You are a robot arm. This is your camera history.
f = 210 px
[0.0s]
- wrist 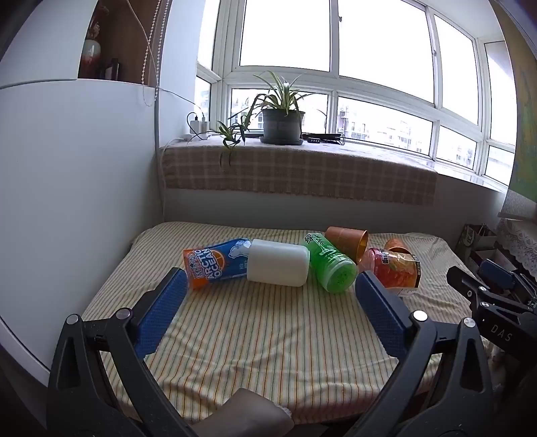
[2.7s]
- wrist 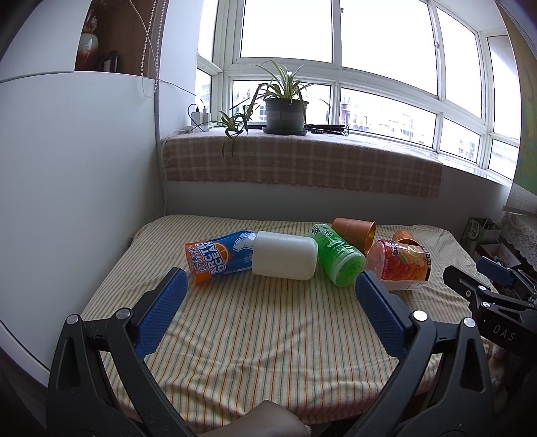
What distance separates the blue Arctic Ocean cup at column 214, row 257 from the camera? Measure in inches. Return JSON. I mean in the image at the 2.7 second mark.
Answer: {"value_in": 11.6}
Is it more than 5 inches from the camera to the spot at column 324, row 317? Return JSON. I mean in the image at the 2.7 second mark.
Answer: {"value": true}
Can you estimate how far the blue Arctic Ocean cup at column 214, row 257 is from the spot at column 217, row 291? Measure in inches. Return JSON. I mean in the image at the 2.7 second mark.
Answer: {"value_in": 2.2}
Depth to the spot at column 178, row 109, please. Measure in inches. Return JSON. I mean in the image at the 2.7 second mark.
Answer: {"value_in": 23.9}
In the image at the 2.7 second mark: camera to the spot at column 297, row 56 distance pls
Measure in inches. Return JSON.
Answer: {"value_in": 39.5}
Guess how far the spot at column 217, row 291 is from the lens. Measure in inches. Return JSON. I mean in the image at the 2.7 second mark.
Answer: {"value_in": 11.6}
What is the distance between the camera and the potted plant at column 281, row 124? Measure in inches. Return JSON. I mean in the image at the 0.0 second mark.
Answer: {"value_in": 23.8}
